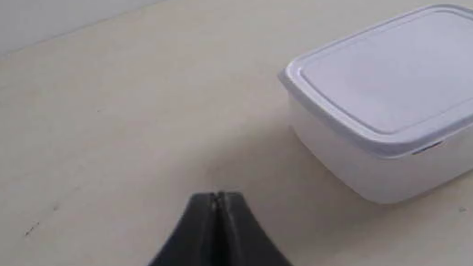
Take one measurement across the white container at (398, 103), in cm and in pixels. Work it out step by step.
Actual size ≈ 14.2 cm
Edges: (378, 24), (442, 182)
Size in the image = √((442 - 378)² + (182 - 24)²) = 170 px
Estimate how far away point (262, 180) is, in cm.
35.4
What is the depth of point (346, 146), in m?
0.309
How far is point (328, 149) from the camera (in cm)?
33.8
